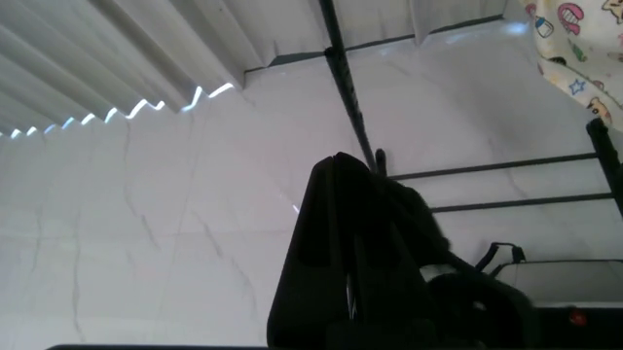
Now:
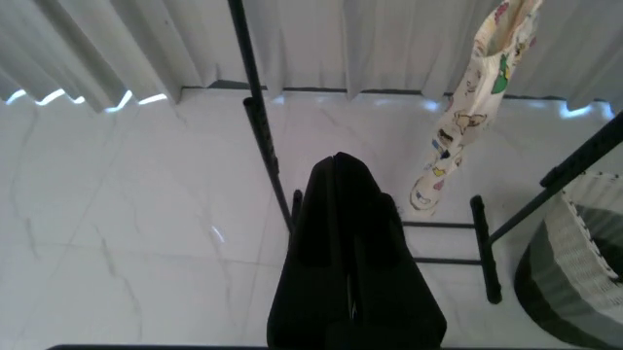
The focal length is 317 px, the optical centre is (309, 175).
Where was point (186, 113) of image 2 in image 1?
[253, 96]
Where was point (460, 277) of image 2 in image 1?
[587, 214]
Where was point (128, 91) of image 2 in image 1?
[198, 87]
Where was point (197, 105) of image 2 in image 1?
[262, 86]
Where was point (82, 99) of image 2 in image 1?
[162, 104]
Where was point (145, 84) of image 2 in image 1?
[211, 77]
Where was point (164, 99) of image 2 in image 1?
[230, 88]
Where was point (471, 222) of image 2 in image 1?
[592, 151]
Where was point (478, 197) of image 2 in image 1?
[597, 121]
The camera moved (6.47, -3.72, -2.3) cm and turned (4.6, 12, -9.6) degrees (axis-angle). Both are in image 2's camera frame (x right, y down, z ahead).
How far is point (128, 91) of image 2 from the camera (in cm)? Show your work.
Same point in image 1: (198, 87)
Lens distortion: small
With the camera's turn undone = (198, 87) rotated by (-4.6, -12, 9.6) degrees = (136, 83)
Shift in x = 136 − 128 = 8 px, too small to triangulate
Depth ≈ 170.3 cm
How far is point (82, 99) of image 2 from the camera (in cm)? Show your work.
Same point in image 1: (162, 104)
Lens distortion: small
With the camera's turn undone = (162, 104) rotated by (-4.6, -12, 9.6) degrees = (90, 91)
Shift in x = 90 − 82 = 8 px, too small to triangulate
Depth ≈ 170.6 cm
